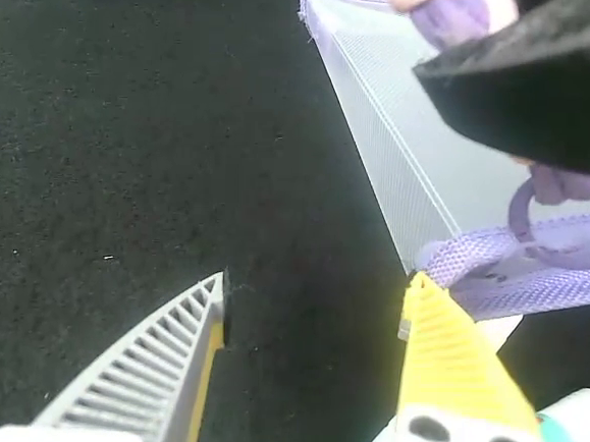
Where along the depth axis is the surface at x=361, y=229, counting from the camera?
22.6 centimetres.

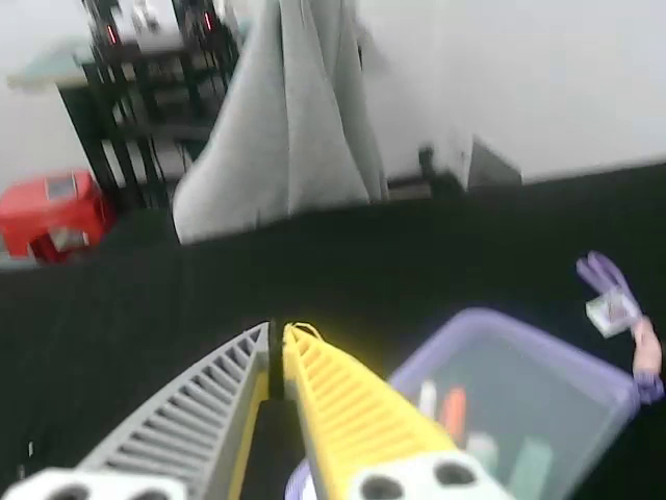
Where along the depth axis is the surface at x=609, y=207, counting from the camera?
54.2 centimetres.

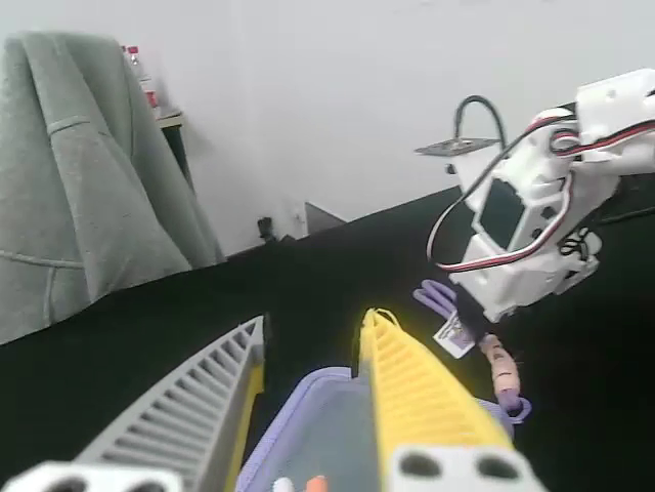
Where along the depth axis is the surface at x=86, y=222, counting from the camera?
45.2 centimetres.

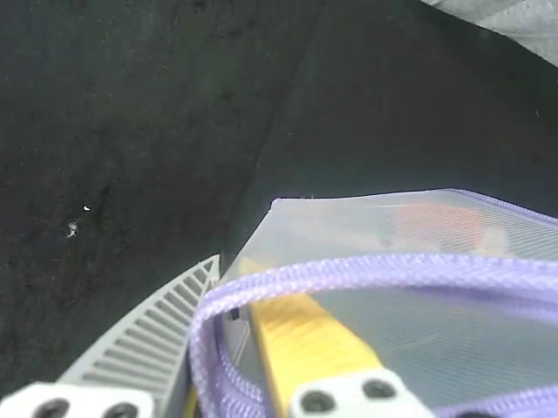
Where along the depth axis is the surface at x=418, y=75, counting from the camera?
24.5 centimetres.

